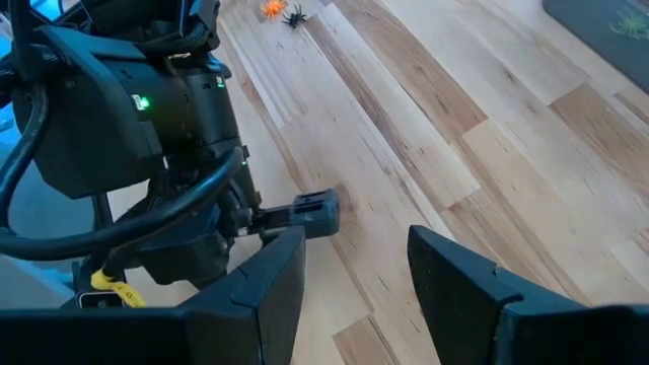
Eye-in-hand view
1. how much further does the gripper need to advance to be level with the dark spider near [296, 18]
approximately 13.9 in
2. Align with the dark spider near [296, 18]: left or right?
left
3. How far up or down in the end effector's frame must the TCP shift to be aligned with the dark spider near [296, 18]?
4.0 in up
